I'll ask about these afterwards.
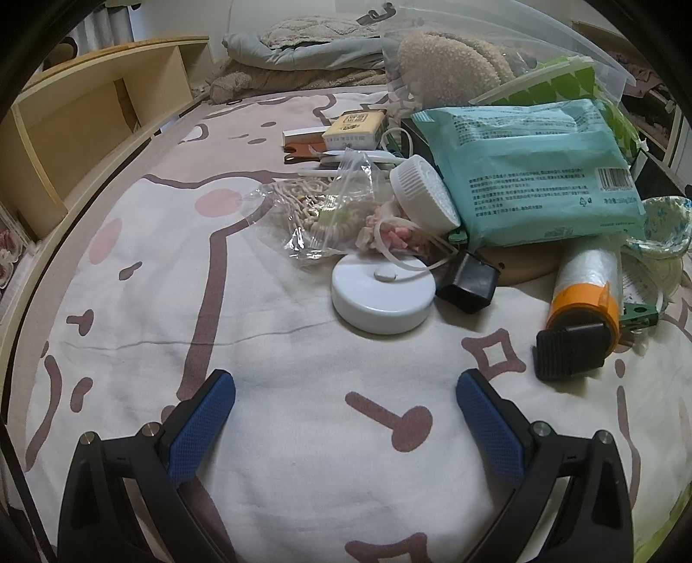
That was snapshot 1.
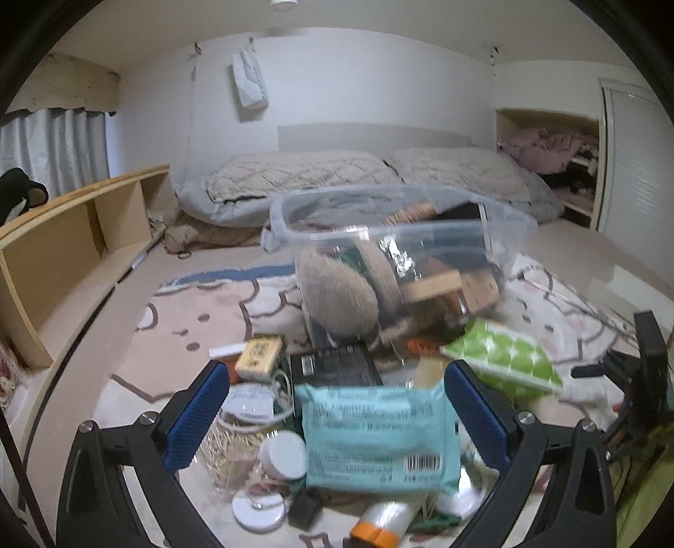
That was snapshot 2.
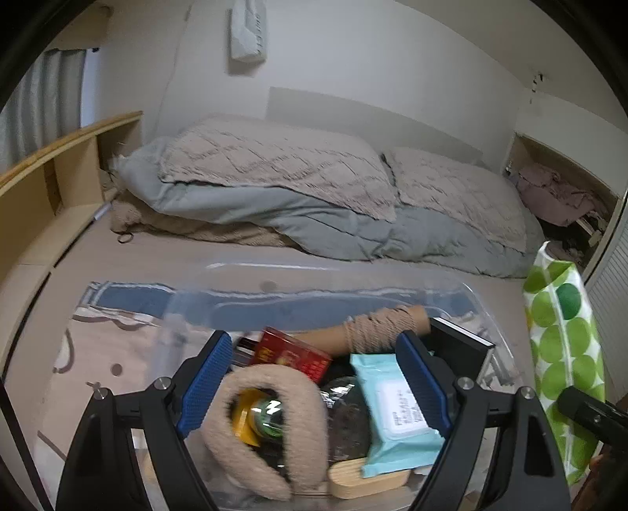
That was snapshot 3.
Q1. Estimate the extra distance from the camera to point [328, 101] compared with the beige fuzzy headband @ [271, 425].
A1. 0.604 m more distance.

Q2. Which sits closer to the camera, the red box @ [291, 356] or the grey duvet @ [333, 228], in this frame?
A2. It's the red box.

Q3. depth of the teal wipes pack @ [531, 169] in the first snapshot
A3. Its depth is about 0.105 m.

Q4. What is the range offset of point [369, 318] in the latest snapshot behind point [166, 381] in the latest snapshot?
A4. 0.227 m more distance.

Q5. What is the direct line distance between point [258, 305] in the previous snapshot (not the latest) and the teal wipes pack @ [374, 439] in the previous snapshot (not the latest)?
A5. Roughly 0.368 m.

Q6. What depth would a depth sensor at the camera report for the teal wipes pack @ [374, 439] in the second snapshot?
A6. About 0.180 m.

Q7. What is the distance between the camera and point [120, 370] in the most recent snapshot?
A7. I'd say 0.284 m.

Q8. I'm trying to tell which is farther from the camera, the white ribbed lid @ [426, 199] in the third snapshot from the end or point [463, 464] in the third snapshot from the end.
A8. the white ribbed lid @ [426, 199] in the third snapshot from the end

